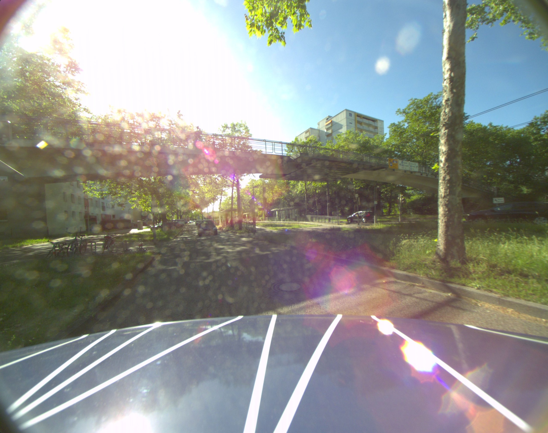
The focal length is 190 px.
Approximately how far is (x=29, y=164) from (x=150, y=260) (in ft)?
23.2

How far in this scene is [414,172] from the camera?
2151cm

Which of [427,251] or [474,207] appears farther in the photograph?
[474,207]

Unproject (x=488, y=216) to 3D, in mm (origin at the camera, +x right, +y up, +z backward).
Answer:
(15584, 130, -14085)

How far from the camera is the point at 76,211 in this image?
31.4 meters

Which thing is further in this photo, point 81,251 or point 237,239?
point 237,239

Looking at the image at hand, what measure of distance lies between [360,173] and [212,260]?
17.0 metres

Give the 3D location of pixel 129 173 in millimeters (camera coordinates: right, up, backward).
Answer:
(-7758, 2418, -10289)

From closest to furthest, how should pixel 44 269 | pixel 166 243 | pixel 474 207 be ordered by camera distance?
1. pixel 44 269
2. pixel 166 243
3. pixel 474 207

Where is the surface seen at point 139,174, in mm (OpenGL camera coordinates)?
(-7467, 2450, -10599)

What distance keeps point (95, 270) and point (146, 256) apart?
219 centimetres

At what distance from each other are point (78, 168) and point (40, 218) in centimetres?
2408

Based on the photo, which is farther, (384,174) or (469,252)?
(384,174)

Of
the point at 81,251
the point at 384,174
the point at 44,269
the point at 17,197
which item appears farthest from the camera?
the point at 17,197

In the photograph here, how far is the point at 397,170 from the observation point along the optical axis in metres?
19.9

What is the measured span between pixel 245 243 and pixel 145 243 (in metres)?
8.82

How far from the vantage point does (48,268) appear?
272 inches

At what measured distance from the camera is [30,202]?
915 inches

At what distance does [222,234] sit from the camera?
62.9ft

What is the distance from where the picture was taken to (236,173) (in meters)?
13.9

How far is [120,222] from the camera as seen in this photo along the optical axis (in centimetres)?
4319

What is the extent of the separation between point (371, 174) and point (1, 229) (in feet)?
137

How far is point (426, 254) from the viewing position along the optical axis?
4978 mm
